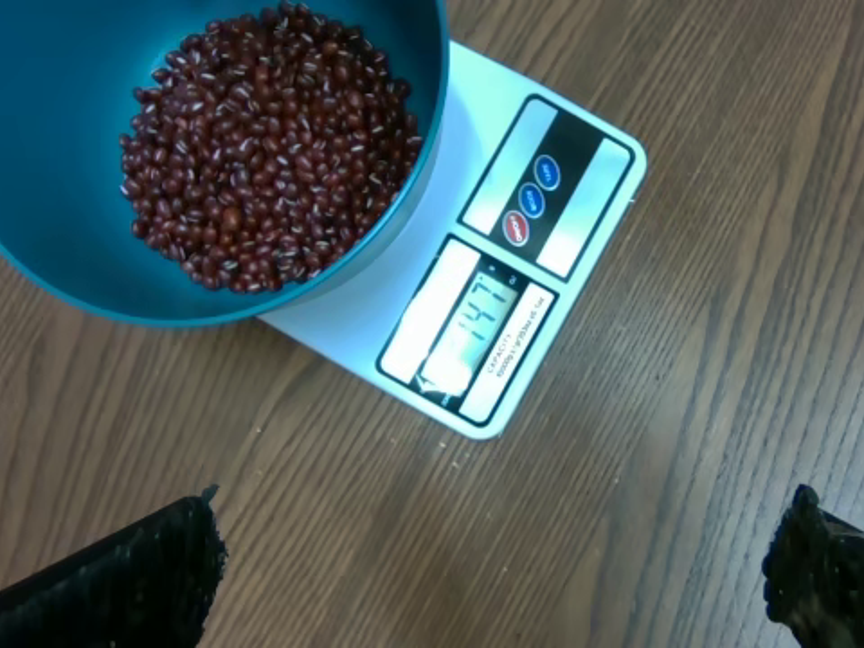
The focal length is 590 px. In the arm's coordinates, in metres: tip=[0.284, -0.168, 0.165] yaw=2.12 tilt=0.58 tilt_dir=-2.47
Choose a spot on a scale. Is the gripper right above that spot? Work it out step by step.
Scale: at (531, 252)
Going straight down, the gripper lands at: (533, 445)
Offset right in the picture: about -0.001 m
Offset up in the picture: about 0.084 m
Picture right, in the arm's axes = (cos(yaw), sin(yaw)) = (cos(2.12), sin(2.12)) = (-0.522, 0.853)
Picture up, in the arm's axes = (-sin(yaw), cos(yaw)) = (-0.853, -0.522)
Move = offset right * picture right + offset up * picture up = -0.001 * (-0.522, 0.853) + 0.084 * (-0.853, -0.522) = (-0.071, -0.045) m
Goal = tip + move = (0.284, -0.168) + (-0.071, -0.045) = (0.213, -0.213) m
Distance to move = sqrt((-0.071)^2 + (-0.045)^2) = 0.084 m
Lined up (within 0.02 m)? 0.084 >= 0.02, so no
